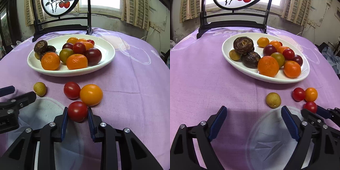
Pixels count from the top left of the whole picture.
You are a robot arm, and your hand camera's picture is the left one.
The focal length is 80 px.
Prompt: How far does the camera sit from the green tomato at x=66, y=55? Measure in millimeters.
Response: Approximately 166 millimeters.

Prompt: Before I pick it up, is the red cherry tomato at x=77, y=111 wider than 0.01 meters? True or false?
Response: true

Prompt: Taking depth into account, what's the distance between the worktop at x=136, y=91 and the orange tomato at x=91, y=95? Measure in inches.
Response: It's about 4.4 inches.

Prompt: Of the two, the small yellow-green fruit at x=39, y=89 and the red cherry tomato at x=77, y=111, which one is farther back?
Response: The small yellow-green fruit lies farther out.

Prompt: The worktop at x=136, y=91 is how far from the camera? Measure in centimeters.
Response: The worktop at x=136, y=91 sits about 14.3 centimeters away.

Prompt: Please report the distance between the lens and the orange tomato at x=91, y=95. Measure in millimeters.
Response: Maybe 113 millimeters.

